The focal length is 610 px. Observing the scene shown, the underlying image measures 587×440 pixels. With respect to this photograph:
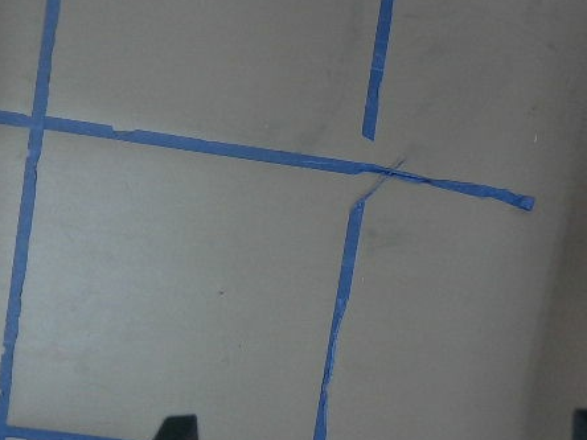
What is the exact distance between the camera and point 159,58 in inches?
18.00

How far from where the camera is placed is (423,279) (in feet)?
1.555

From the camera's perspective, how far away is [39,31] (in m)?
0.456

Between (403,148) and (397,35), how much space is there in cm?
8.5

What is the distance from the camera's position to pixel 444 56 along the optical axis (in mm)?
454

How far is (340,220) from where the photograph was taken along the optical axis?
46.9 cm

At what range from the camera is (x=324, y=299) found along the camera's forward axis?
0.477m

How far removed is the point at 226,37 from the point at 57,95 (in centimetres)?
13.1

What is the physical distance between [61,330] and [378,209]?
25.9cm

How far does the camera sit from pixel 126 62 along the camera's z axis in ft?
1.502

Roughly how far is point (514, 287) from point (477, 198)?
77mm

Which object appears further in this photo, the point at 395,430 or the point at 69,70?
the point at 395,430

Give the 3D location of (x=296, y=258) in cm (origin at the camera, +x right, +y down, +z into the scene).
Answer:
(0.3, 2.9, 47.3)

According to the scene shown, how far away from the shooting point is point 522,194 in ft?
1.526

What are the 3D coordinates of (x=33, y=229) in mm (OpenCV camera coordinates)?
(-194, 7, 473)

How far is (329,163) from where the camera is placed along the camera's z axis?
18.29 inches

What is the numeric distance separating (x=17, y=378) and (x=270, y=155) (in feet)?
0.848

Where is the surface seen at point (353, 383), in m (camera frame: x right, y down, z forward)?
(0.048, 0.129, 0.484)

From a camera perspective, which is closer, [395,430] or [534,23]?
[534,23]

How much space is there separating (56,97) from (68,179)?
0.199ft
